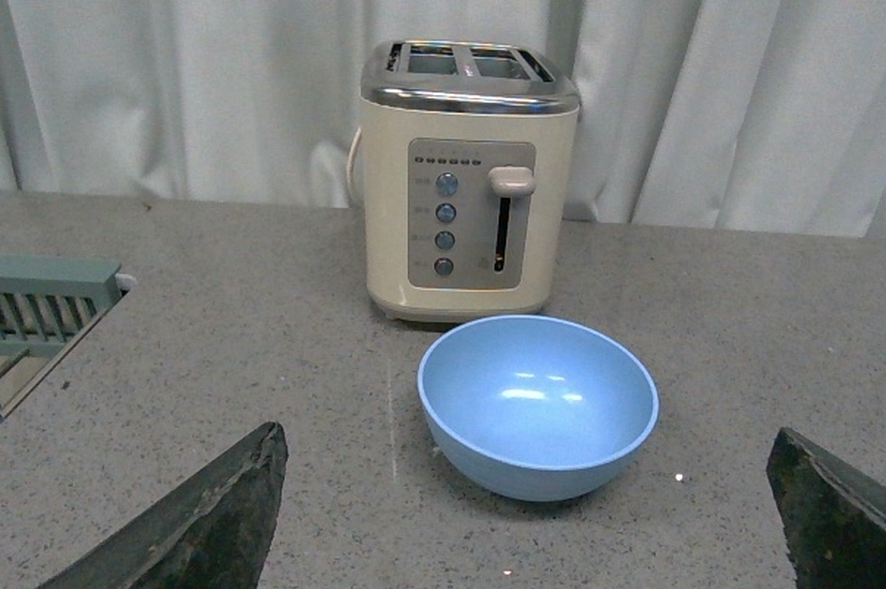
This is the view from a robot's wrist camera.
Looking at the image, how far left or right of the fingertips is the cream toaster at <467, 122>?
Left 1.1 cm

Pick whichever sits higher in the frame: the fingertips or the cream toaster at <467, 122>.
The cream toaster at <467, 122>

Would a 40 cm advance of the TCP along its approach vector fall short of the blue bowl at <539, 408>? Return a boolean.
False

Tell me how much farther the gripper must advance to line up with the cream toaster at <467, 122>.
32.6 cm

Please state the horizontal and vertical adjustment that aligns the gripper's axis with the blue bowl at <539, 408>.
Right 3.7 cm, then down 17.2 cm

